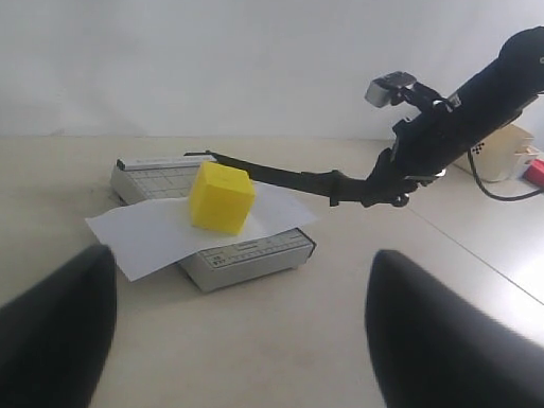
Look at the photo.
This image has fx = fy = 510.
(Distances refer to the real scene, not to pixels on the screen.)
Pixel (476, 230) and pixel (298, 178): distance?
Answer:
As the crow flies, pixel (476, 230) to pixel (298, 178) is 517 millimeters.
Find the depth of pixel (459, 161).
Answer:
The scene depth at pixel (459, 161) is 1395 millimeters.
Depth to pixel (225, 195), please.
Answer:
The distance from the camera to pixel (225, 195) comes out to 595 millimeters.
the depth at pixel (298, 178)?
Answer:
The scene depth at pixel (298, 178) is 692 millimeters.
